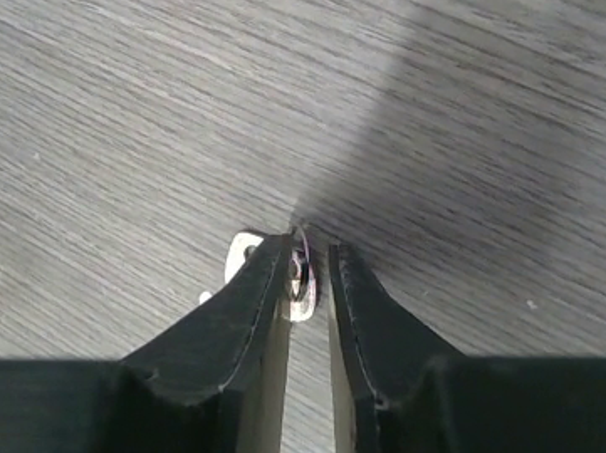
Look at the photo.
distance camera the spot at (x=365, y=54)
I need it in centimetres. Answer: 13.3 centimetres.
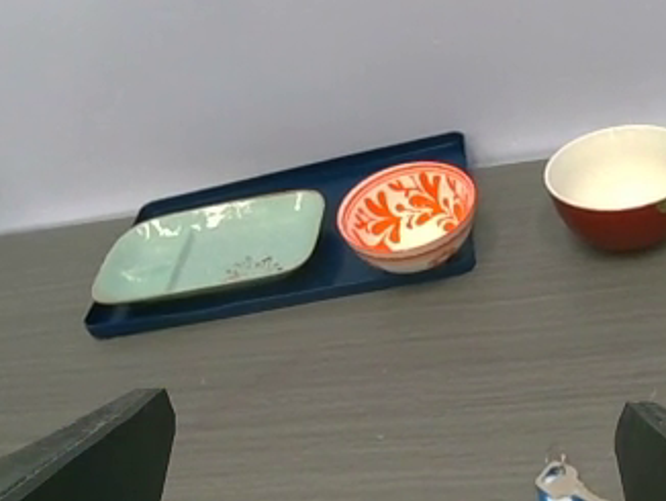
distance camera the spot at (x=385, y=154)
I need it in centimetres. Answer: 81.9 centimetres.
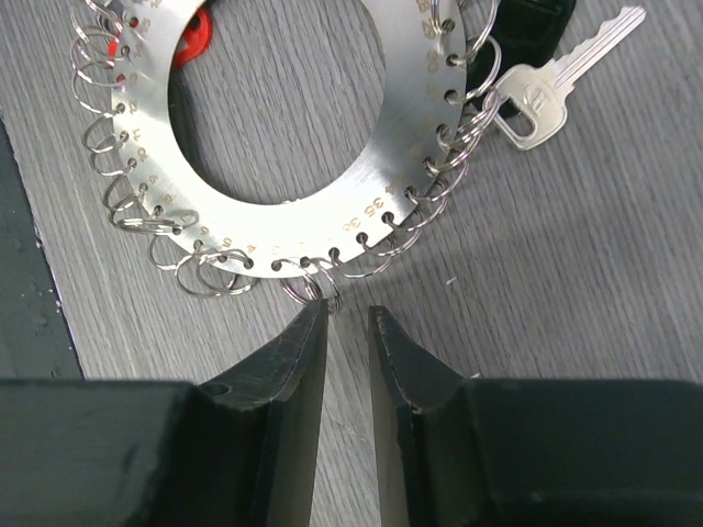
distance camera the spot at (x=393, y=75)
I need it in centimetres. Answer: 14.5 centimetres.
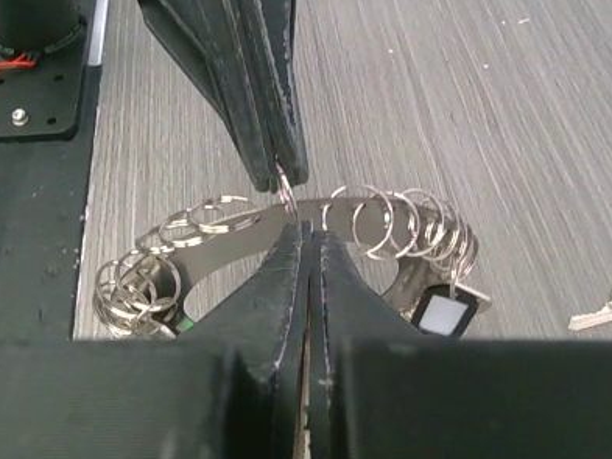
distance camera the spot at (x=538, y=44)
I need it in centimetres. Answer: 45.8 centimetres.
